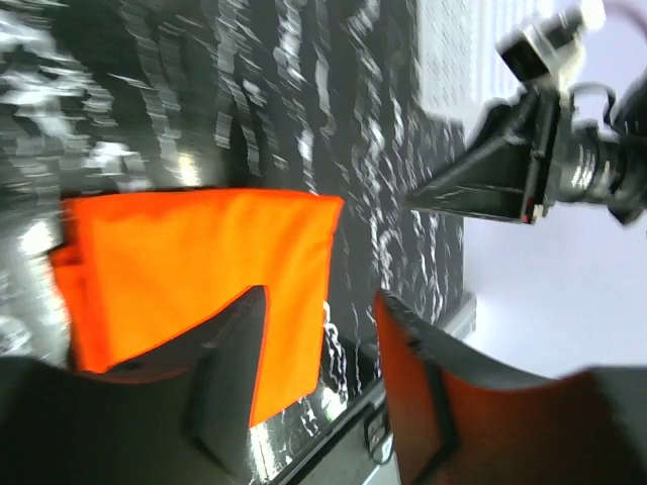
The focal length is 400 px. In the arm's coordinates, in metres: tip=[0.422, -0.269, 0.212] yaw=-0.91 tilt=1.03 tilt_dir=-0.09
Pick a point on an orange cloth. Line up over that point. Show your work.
Orange cloth: pixel (152, 263)
Where the gripper would land: (130, 242)
Offset right in the image ~ 0.013 m
Offset up in the image ~ -0.015 m
Image right, in the arm's axes = (cos(yaw), sin(yaw)) = (cos(-0.91), sin(-0.91)) = (0.614, -0.790)
Image up, in the arm's axes = (-sin(yaw), cos(yaw)) = (0.790, 0.614)
Move = offset right * image right + offset up * image up = 0.013 * (0.614, -0.790) + (-0.015) * (0.790, 0.614) = (-0.004, -0.019) m
Goal = tip + move = (0.422, -0.269) + (-0.004, -0.019) = (0.418, -0.288) m
Length of the move = sqrt((-0.004)**2 + (-0.019)**2) = 0.019 m
Lined up to begin with (within 0.02 m)? 0.019 < 0.02, so yes
